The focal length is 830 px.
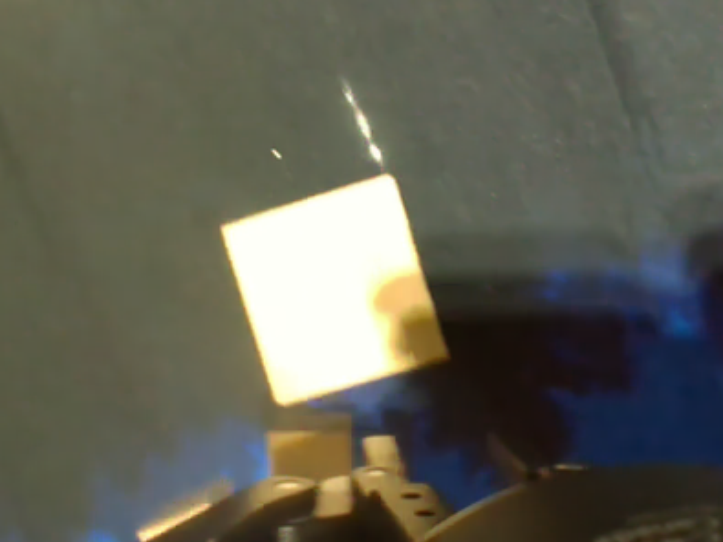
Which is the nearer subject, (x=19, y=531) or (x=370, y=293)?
(x=370, y=293)

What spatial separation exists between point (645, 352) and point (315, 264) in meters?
0.138

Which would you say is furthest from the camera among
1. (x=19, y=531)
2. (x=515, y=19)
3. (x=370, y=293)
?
(x=19, y=531)

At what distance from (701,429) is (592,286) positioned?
0.221ft

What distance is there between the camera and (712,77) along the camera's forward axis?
31.2 centimetres

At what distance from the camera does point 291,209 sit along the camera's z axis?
262mm

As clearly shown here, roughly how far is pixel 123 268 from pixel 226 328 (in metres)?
0.047

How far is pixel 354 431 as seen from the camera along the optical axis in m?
0.321

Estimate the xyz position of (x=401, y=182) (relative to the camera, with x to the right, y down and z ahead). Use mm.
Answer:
(15, -34, 318)

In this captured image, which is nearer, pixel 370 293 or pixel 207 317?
pixel 370 293

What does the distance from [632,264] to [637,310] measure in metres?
0.017

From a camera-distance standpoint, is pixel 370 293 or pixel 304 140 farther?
pixel 304 140

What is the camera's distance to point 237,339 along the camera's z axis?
32.5 cm

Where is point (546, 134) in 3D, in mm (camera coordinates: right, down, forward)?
(69, -51, 315)

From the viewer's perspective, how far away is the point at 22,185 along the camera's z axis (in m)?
0.322

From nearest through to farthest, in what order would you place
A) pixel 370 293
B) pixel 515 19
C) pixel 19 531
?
1. pixel 370 293
2. pixel 515 19
3. pixel 19 531

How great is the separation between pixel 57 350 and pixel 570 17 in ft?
0.773

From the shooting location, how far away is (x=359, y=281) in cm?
26.2

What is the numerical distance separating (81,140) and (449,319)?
160 mm

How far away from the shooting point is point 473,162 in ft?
1.038

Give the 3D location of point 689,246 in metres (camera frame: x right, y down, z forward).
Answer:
(0.121, -0.009, 0.317)

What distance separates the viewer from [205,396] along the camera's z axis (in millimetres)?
327

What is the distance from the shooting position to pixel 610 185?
0.316 meters
